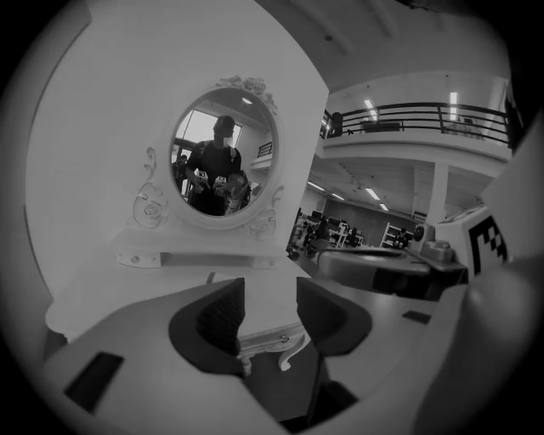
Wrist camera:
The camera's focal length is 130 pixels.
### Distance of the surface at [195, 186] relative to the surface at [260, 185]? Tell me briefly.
Approximately 29.6 centimetres.

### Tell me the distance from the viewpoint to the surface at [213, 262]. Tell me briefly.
The surface at [213, 262] sits about 53.4 centimetres away.

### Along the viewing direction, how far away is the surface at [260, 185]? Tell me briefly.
Roughly 61.4 centimetres.

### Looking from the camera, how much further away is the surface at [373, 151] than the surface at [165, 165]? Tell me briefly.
146.6 centimetres more distance.

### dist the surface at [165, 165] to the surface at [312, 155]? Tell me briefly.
Around 78.6 centimetres, point to point.

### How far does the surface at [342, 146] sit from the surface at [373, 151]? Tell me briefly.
Estimated: 69.8 centimetres.

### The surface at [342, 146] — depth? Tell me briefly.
Somewhere near 235.7 centimetres.

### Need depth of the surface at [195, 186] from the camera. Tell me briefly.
Approximately 46.8 centimetres.

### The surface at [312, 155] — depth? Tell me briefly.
Roughly 76.3 centimetres.

